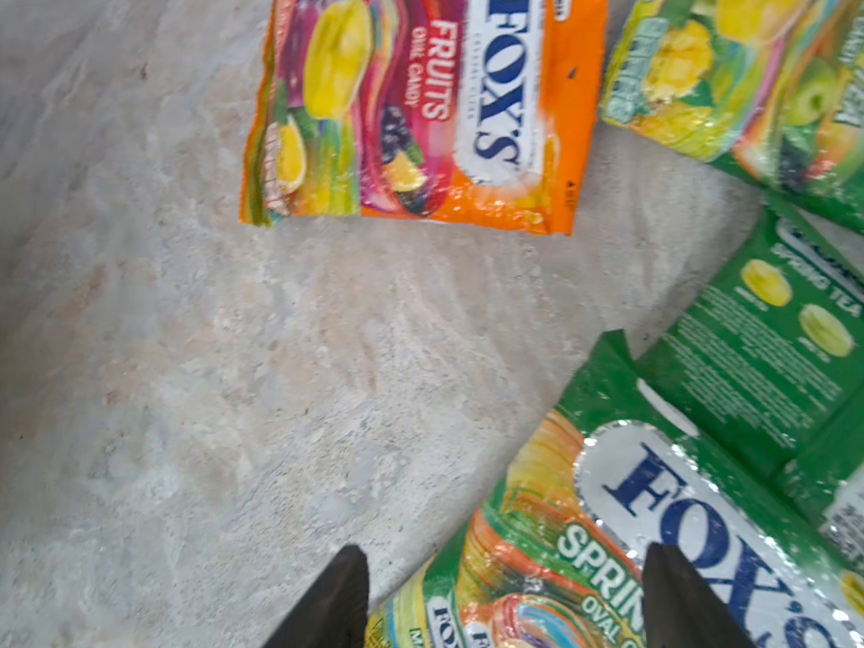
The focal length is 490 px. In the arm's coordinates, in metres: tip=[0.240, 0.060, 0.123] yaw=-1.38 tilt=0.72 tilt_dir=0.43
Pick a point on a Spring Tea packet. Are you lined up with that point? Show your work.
Spring Tea packet: pixel (846, 49)
Going straight down, the gripper lands at: (544, 504)
Offset right in the image ~ 0.116 m
Offset up in the image ~ 0.151 m
Image right, in the arm's axes = (cos(yaw), sin(yaw)) = (cos(-1.38), sin(-1.38)) = (0.190, -0.982)
Image up, in the arm's axes = (-sin(yaw), cos(yaw)) = (0.982, 0.190)
Move = offset right * image right + offset up * image up = 0.116 * (0.190, -0.982) + 0.151 * (0.982, 0.190) = (0.170, -0.085) m
Target = tip + move = (0.240, 0.060) + (0.170, -0.085) = (0.410, -0.025) m
Distance to move = sqrt(0.170**2 + (-0.085)**2) = 0.190 m
Lined up (within 0.02 m)? 0.190 >= 0.02, so no
